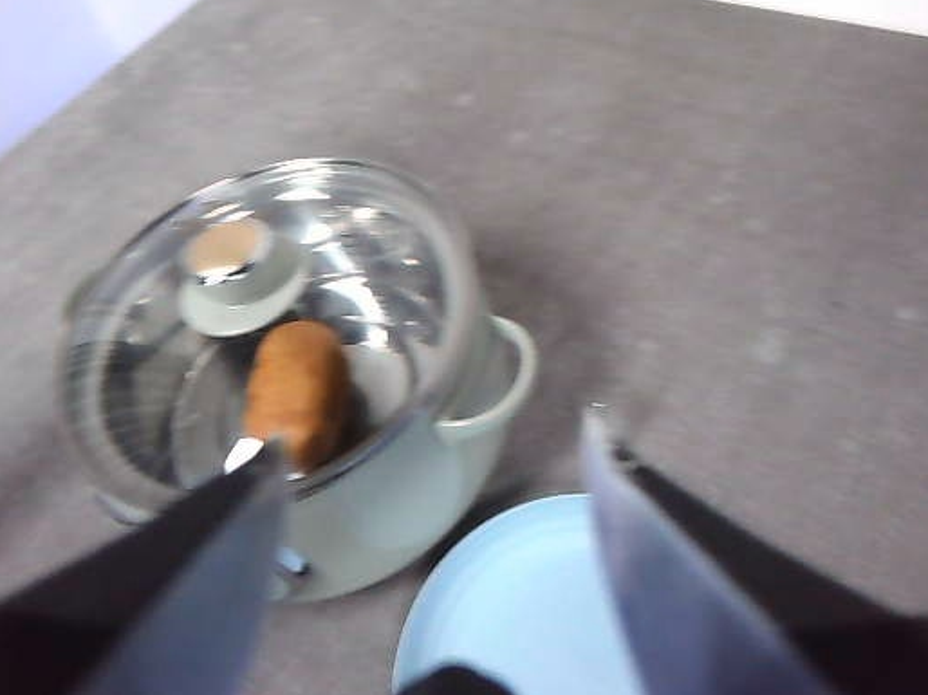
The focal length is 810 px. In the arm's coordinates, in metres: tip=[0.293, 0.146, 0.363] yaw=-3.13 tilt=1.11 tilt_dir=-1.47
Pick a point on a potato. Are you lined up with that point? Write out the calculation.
Potato: pixel (296, 389)
Where the gripper would land if lowered straight down: below the picture
Gap right in the picture ≈ -0.124 m
Gap up in the picture ≈ 0.200 m
Picture right, in the arm's axes = (cos(yaw), sin(yaw)) = (cos(-3.13), sin(-3.13)) = (-1.000, -0.012)
Picture up, in the arm's axes = (-sin(yaw), cos(yaw)) = (0.012, -1.000)
Move = gap right * picture right + gap up * picture up = -0.124 * (-1.000, -0.012) + 0.200 * (0.012, -1.000) = (0.126, -0.199) m
Target = tip + move = (0.293, 0.146) + (0.126, -0.199) = (0.419, -0.053) m
Distance to move = sqrt(0.126^2 + (-0.199)^2) = 0.236 m
Lined up (within 0.02 m)? 0.236 >= 0.02, so no
